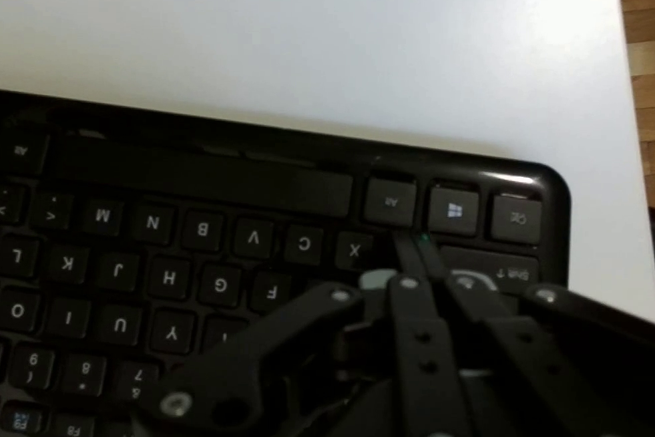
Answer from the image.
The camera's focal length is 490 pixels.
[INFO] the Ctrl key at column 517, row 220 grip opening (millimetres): 19
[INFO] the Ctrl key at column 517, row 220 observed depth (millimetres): 182
